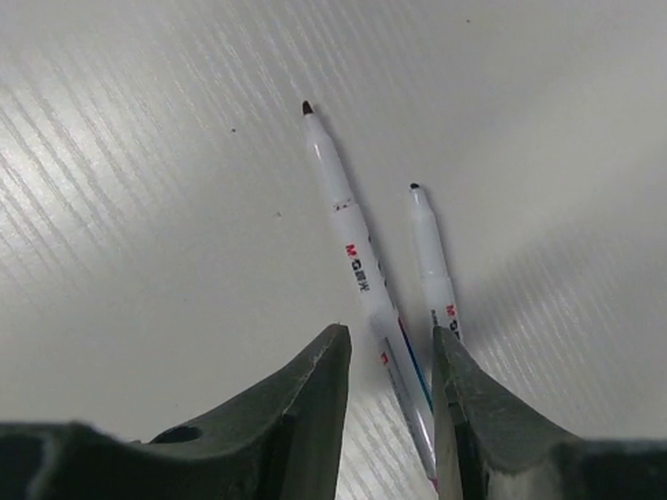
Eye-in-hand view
How far left or right should I steer the arm to line up with the white pen located at x=363, y=267? Give it in metres. Tell me briefly.
0.016 meters left or so.
How much reach is still needed along the approach axis to get level with the white pen located at x=363, y=267? Give it in metres. Tell me briefly.
0.025 meters ahead.
